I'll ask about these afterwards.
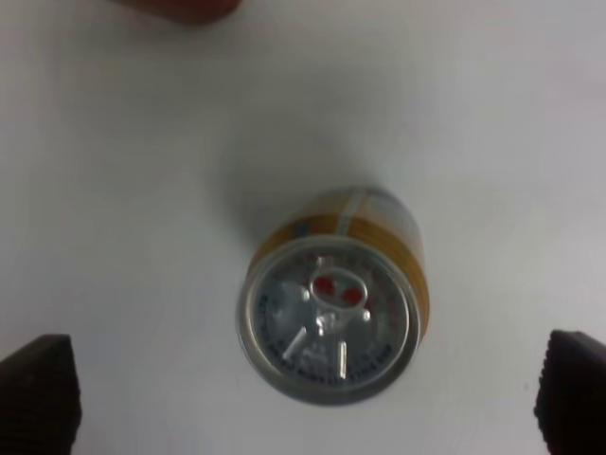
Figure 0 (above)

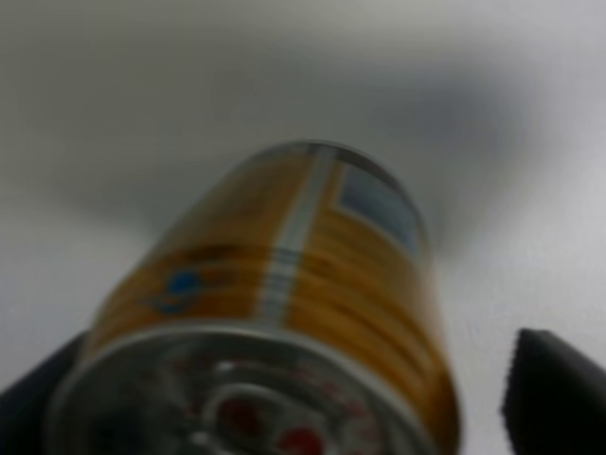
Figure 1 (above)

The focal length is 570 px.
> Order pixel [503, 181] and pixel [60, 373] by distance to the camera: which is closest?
pixel [60, 373]
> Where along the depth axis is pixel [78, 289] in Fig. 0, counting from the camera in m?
0.294 meters
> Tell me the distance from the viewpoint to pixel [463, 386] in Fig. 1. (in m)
0.166 meters
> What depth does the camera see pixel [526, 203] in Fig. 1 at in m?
0.147 meters
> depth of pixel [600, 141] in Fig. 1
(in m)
0.140 meters
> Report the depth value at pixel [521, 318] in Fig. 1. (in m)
0.158 meters
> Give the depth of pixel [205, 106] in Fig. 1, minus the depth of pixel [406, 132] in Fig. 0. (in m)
-0.100 meters
